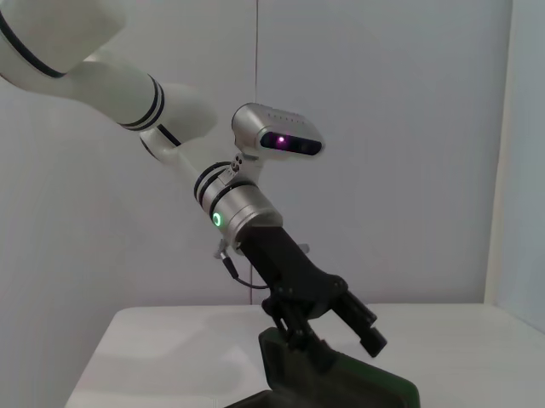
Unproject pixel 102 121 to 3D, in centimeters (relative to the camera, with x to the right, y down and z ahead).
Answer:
(-24.8, -11.9, 73.3)

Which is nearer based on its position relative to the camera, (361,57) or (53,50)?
(53,50)

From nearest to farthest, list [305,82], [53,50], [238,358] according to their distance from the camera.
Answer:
[53,50] → [238,358] → [305,82]

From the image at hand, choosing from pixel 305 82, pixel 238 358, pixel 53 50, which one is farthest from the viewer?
pixel 305 82

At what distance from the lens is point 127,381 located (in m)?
0.543

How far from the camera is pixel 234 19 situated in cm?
73.6

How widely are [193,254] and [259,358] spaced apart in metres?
0.226

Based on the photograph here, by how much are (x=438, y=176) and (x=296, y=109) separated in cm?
24.9

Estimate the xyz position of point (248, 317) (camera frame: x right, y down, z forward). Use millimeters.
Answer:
(-43, 160, 733)

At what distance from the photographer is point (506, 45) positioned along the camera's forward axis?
30.97 inches

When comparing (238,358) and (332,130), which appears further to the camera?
(332,130)

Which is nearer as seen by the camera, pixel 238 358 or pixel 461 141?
pixel 238 358

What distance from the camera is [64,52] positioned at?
0.365 metres

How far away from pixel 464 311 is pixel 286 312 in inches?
19.96

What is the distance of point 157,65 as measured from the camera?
0.732 m

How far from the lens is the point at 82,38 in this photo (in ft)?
1.191

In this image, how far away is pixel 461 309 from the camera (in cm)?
81.8

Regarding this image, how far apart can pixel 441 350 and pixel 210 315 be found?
0.314 m

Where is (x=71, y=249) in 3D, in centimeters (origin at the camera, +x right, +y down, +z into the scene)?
(-29.9, 6.4, 75.3)

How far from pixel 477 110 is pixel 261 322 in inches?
18.13

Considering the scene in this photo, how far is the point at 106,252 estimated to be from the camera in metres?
0.760

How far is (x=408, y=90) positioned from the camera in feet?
2.568

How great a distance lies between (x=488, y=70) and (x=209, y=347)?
22.72 inches
